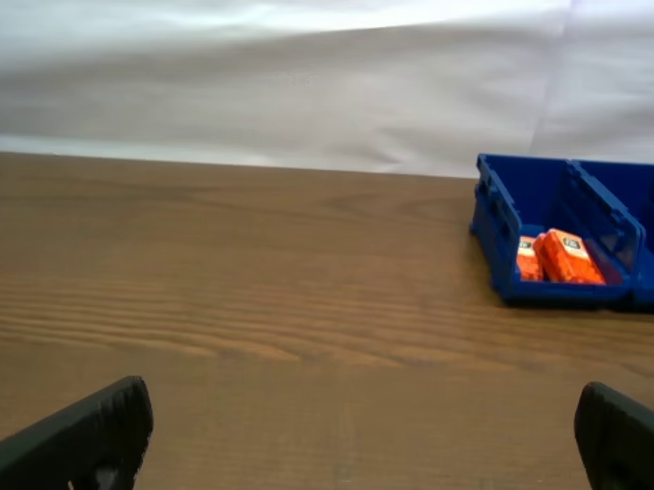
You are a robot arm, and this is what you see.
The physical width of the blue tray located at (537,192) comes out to 6.3 inches.
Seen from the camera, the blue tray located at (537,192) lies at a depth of 18.6 inches.
